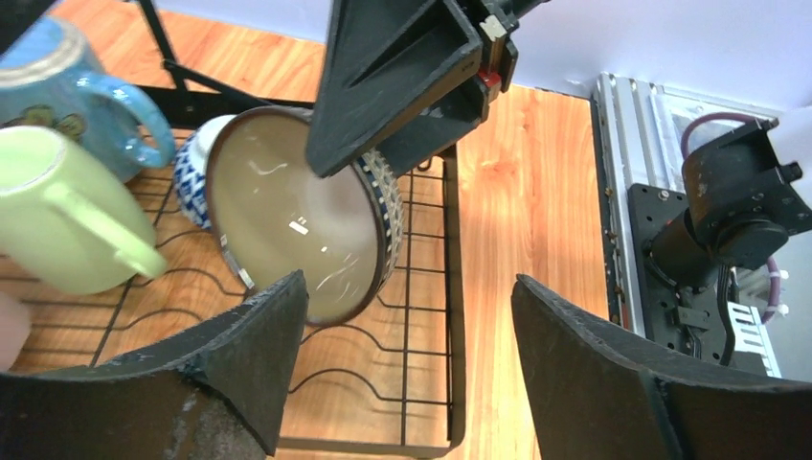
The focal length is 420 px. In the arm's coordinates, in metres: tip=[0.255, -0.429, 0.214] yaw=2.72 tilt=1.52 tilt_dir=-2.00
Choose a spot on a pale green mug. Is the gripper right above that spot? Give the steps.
Pale green mug: pixel (77, 232)
Going straight down, the gripper lands at: (391, 411)
Error right in the image ≈ -0.206 m
Error up in the image ≈ 0.079 m
Image right, in the arm's axes = (cos(yaw), sin(yaw)) = (cos(2.72), sin(2.72)) = (-0.912, 0.409)
Image up, in the arm's axes = (-sin(yaw), cos(yaw)) = (-0.409, -0.912)
Move = error right · image right + error up · image up = -0.206 · (-0.912, 0.409) + 0.079 · (-0.409, -0.912) = (0.156, -0.156) m
Goal = tip + move = (0.255, -0.429) + (0.156, -0.156) = (0.411, -0.585) m
Distance to move = √(0.156² + (-0.156)²) = 0.221 m
Lined up (within 0.02 m)? 0.221 ≥ 0.02, so no
